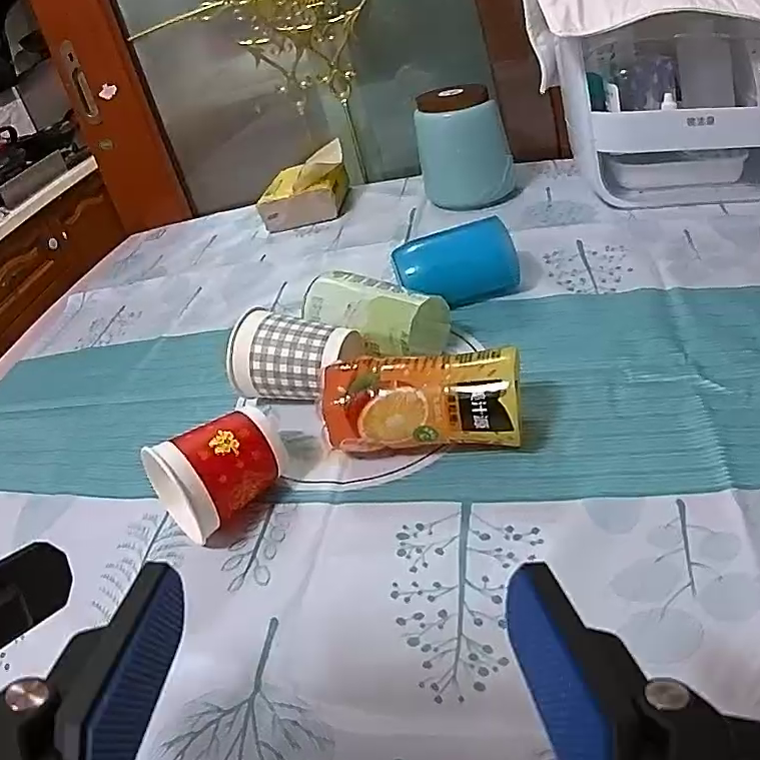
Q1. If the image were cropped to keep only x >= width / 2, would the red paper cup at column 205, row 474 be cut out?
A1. Yes

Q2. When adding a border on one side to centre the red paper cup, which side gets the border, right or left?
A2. Left

